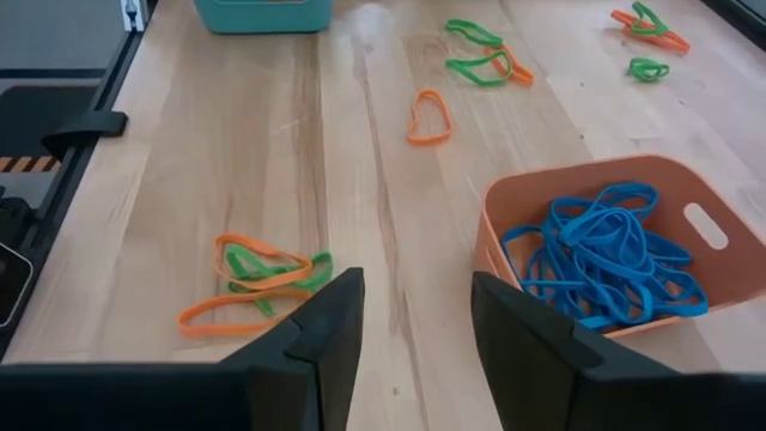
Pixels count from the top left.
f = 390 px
(1) From the jaws, how far left or right is the orange basket at x=526, y=196?
[A] 8cm right [B] 8cm left
Solution: [A]
(2) How far into the scene is the orange basket at x=526, y=196, counting from the camera?
[A] 16cm [B] 26cm [C] 10cm [D] 42cm
Solution: [B]
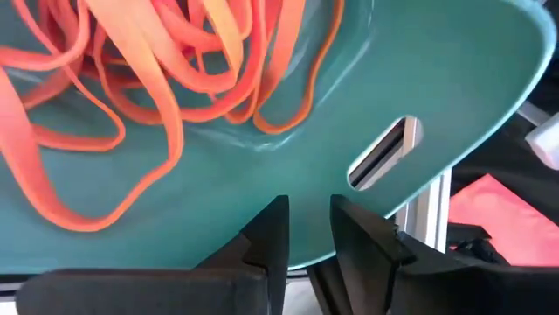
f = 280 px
(3) From the jaws, how far left or right is the teal basket at x=437, y=79?
[A] 4cm left [B] 4cm right
Solution: [B]
(4) How far into the scene is the teal basket at x=437, y=79, counting from the camera?
[A] 20cm [B] 9cm [C] 4cm [D] 43cm
Solution: [B]
